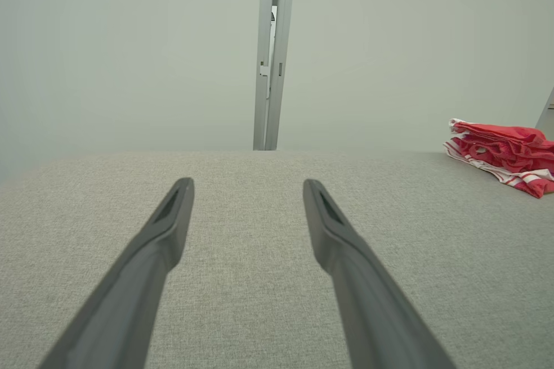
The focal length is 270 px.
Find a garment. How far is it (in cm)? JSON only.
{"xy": [518, 156], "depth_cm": 43.0}
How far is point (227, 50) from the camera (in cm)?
73.9
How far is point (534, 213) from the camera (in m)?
0.362
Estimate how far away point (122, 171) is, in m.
0.445
